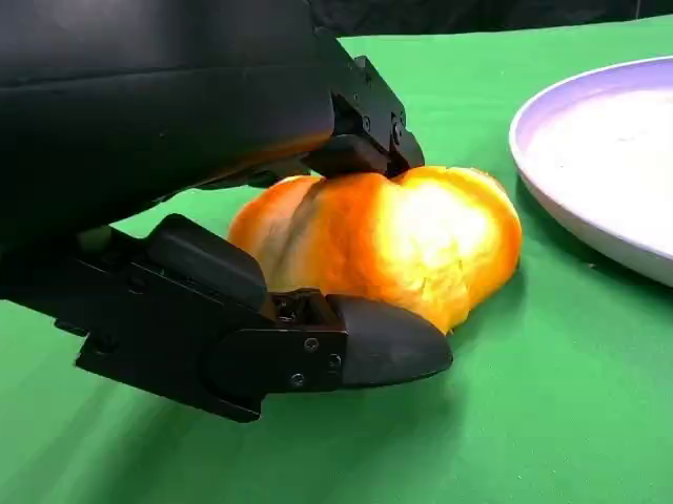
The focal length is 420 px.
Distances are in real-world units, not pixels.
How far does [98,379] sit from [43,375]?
0.95 inches

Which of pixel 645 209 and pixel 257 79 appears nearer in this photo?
pixel 257 79

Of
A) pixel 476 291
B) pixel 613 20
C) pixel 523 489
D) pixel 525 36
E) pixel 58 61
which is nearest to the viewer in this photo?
pixel 58 61

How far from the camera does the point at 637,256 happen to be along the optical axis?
12.6 centimetres

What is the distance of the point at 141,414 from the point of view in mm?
131

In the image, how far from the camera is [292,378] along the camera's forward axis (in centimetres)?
8.4

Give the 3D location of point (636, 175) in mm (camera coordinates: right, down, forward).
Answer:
(134, -36, 186)

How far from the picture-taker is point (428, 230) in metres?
0.120

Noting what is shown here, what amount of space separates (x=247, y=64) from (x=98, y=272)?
1.74 inches

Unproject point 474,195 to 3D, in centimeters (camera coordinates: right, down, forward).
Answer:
(4.2, -1.8, 13.1)

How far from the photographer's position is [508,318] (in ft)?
0.451

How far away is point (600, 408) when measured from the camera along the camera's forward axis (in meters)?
0.109

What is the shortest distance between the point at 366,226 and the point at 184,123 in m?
0.062

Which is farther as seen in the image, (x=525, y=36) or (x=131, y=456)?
(x=525, y=36)

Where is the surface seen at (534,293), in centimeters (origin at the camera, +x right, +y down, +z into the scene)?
(6.7, 1.4, 14.4)

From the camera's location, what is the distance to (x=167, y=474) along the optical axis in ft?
0.372

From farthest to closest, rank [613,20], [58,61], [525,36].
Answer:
1. [613,20]
2. [525,36]
3. [58,61]

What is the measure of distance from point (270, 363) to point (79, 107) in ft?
0.177

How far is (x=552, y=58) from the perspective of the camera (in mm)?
347

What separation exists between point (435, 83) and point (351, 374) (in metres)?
0.314

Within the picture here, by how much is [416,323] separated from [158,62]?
74 millimetres

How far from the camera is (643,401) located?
4.27 inches

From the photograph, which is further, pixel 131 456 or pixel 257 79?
pixel 131 456
